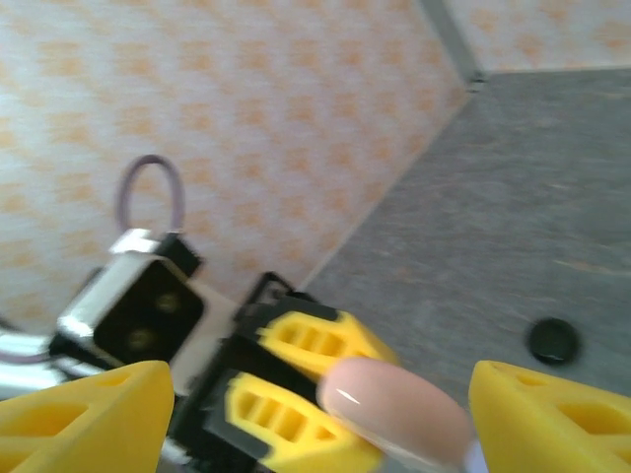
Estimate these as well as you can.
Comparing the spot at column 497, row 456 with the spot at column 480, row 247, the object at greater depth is the spot at column 480, row 247.
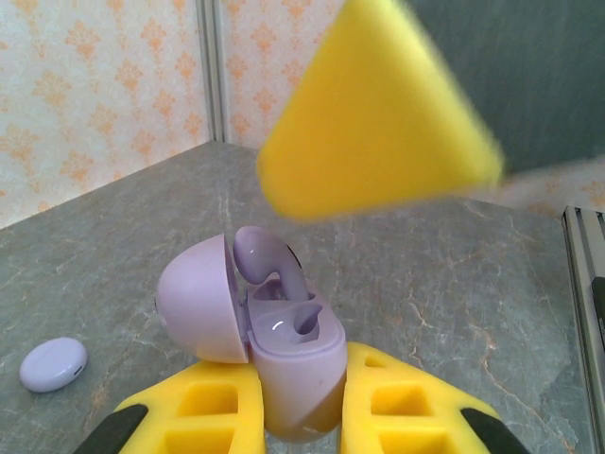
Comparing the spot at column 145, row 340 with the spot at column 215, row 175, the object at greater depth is the spot at column 215, row 175.
